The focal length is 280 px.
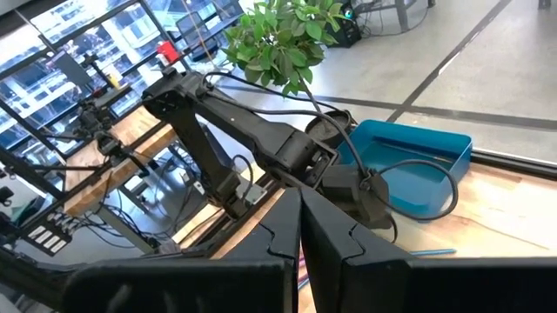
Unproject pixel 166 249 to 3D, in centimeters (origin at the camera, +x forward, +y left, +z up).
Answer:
(75.0, 29.5, -25.8)

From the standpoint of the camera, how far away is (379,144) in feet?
2.350

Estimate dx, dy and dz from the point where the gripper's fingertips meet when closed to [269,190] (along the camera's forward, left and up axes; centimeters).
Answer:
(64.5, 3.1, -8.1)

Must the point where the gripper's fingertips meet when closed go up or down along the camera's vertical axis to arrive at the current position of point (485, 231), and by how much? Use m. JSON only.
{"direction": "down", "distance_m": 0.109}

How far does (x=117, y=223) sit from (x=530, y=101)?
2529 millimetres

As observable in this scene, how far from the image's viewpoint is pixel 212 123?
43.0 centimetres

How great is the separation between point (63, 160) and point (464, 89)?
10.121 feet

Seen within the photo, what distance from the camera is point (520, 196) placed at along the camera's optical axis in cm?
46.8

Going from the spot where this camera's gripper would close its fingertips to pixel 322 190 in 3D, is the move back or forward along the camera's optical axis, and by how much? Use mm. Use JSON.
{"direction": "forward", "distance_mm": 282}

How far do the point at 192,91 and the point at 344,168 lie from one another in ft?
0.814

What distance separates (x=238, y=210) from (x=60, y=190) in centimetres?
136.2

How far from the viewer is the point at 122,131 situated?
203.8 cm

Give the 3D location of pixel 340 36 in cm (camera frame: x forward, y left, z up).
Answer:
(356.6, -80.8, 147.9)

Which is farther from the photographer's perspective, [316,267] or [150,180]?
[150,180]

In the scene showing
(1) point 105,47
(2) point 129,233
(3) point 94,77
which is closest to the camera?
(2) point 129,233

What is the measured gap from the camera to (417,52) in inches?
109.04

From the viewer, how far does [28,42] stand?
3.361 m

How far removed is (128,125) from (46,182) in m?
0.658

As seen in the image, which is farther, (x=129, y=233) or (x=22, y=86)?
(x=22, y=86)

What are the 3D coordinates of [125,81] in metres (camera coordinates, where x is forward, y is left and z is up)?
(2.816, 1.521, 0.725)

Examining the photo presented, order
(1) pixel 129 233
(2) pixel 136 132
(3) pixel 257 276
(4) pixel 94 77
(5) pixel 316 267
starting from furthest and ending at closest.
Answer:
(4) pixel 94 77 → (2) pixel 136 132 → (1) pixel 129 233 → (5) pixel 316 267 → (3) pixel 257 276

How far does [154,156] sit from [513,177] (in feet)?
5.014

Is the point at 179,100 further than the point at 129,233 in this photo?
No

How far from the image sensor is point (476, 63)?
7.276 ft

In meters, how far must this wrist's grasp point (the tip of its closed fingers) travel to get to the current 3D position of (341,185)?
0.265

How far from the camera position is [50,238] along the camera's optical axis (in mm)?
1436

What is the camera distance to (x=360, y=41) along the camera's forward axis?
11.948 feet
